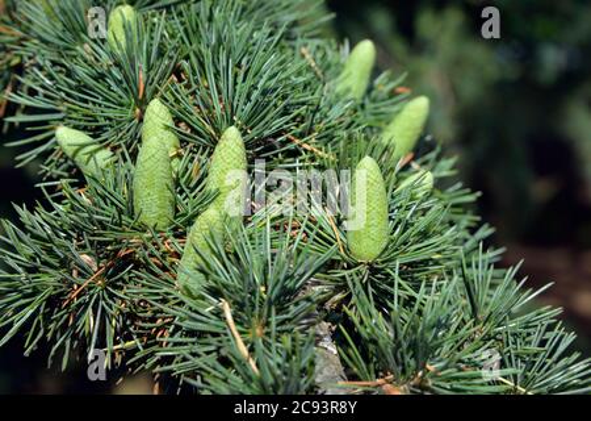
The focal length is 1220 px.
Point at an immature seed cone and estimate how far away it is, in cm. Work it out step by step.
Location: (368, 212)
Edges: (367, 261), (369, 157)
Size in the image = sqrt((369 - 367)**2 + (261 - 157)**2) = 104 px
Real size ~ 4.5 cm
Depth = focal length * real size / size in the image = 1220 * 4.5 / 104 = 52.8 cm
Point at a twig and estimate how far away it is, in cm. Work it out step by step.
Location: (238, 336)
Edges: (221, 300), (256, 374)
Size in the image = sqrt((256 - 221)**2 + (374 - 300)**2) = 82 px
Real size ~ 3.3 cm
Depth = focal length * real size / size in the image = 1220 * 3.3 / 82 = 49.1 cm
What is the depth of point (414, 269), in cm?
54.8
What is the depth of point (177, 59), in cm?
60.1
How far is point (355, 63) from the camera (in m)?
0.661
